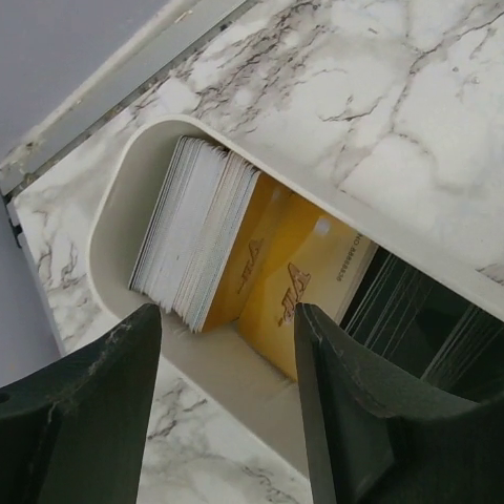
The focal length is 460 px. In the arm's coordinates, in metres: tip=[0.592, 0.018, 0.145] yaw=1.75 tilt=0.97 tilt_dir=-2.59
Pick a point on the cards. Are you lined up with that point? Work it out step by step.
Cards: pixel (292, 278)
Going straight down, the gripper lands at: (318, 295)
Offset right in the image ≈ -0.014 m
Offset up in the image ≈ 0.009 m
Image right, in the arm's axes = (cos(yaw), sin(yaw)) = (cos(1.75), sin(1.75)) = (-0.178, 0.984)
Image up, in the arm's axes = (-sin(yaw), cos(yaw)) = (-0.984, -0.178)
Move = offset right * image right + offset up * image up = -0.014 * (-0.178, 0.984) + 0.009 * (-0.984, -0.178) = (-0.006, -0.015) m
New position = tip + move = (0.592, 0.018) + (-0.006, -0.015) = (0.586, 0.003) m
Distance to move = sqrt((-0.006)^2 + (-0.015)^2) = 0.016 m
Lined up (within 0.02 m)? 0.016 < 0.02, so yes
